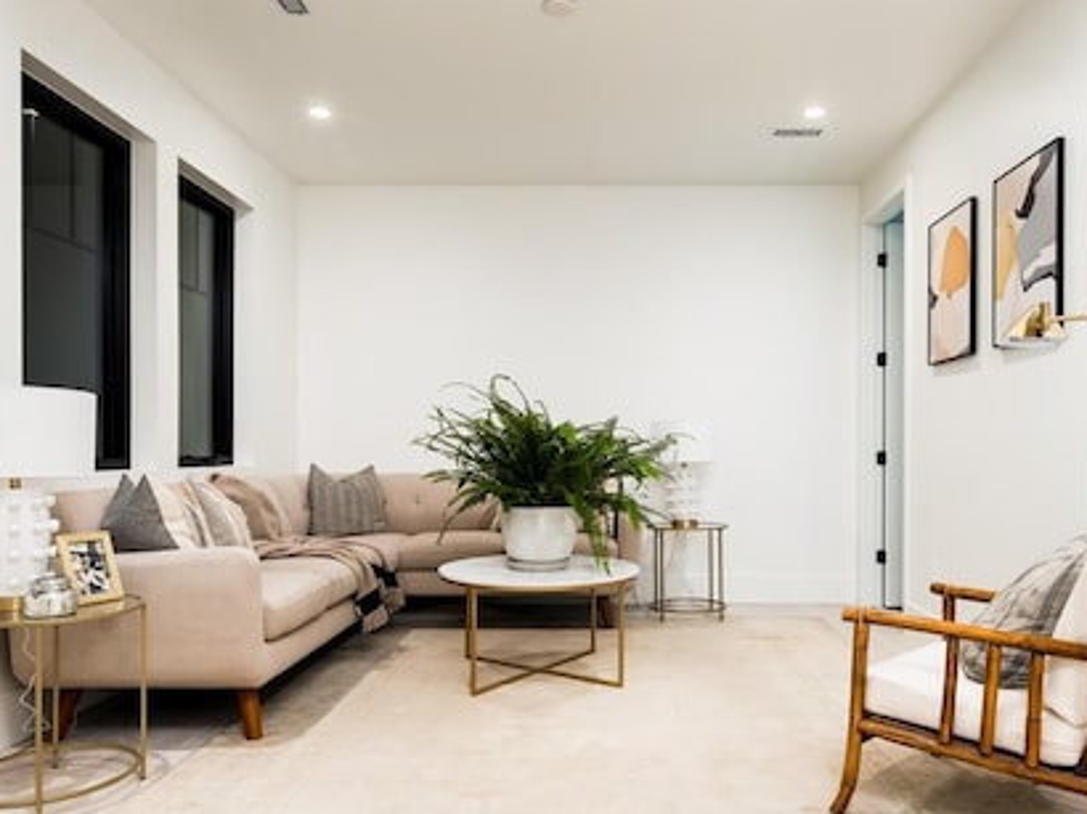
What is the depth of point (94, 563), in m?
3.611
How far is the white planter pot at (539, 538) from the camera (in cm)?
492.2
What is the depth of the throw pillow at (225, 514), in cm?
466.4
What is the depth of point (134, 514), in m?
4.031
